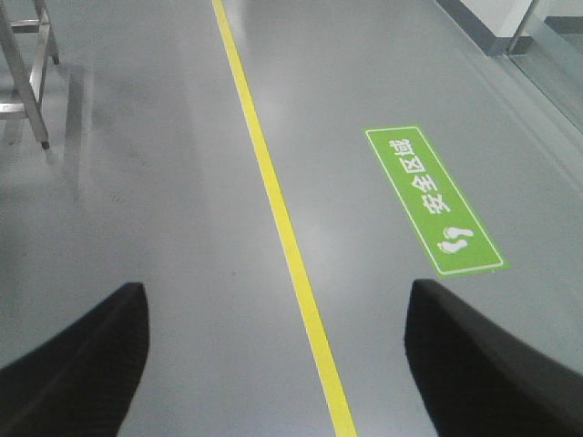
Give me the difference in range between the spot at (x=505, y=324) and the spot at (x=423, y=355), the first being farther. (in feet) The depth of the spot at (x=505, y=324) minus the depth of the spot at (x=423, y=355) comes out to 4.2 ft.
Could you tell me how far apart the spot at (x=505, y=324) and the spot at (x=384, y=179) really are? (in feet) The Euclidean distance from the spot at (x=505, y=324) to the spot at (x=384, y=179) measures 2.1 ft.
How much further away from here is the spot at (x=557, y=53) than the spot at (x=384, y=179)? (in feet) Depth-wise, the spot at (x=557, y=53) exceeds the spot at (x=384, y=179) by 1.5 ft.
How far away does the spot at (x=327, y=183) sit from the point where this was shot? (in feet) The scene depth at the spot at (x=327, y=183) is 5.6 ft.
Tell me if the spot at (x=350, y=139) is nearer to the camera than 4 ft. nope
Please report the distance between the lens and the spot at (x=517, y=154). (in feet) The distance between the lens and the spot at (x=517, y=154) is 6.4 ft.
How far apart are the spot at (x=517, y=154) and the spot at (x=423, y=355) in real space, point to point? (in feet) From the spot at (x=517, y=154) to the spot at (x=423, y=355) it is 6.9 ft.
